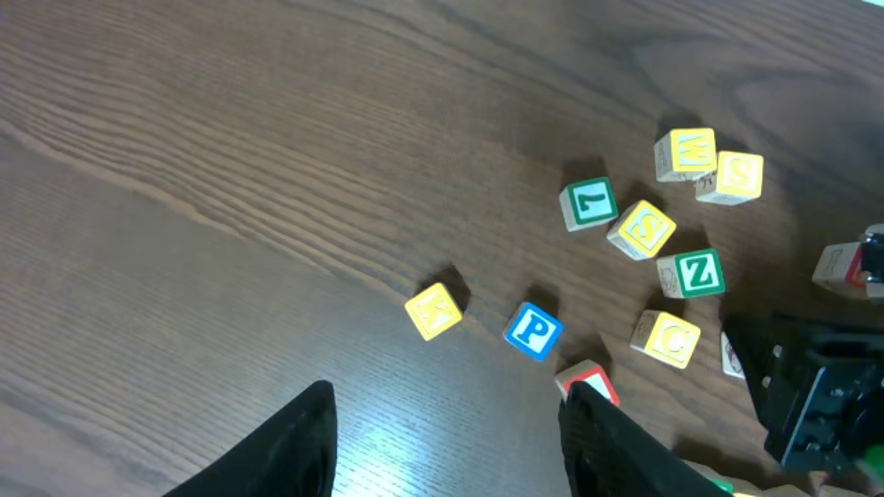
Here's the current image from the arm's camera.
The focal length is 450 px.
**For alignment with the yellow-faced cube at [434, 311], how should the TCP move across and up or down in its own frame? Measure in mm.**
left by 7 and down by 103

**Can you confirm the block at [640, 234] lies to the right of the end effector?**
yes

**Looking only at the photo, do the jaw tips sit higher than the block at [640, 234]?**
no

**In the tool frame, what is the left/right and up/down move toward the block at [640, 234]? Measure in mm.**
right by 135 and down by 54

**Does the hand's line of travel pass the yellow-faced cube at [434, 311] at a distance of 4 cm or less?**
no

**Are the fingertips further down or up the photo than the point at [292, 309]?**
down

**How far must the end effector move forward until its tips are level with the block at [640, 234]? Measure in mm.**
211

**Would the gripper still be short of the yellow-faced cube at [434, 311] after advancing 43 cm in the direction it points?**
no

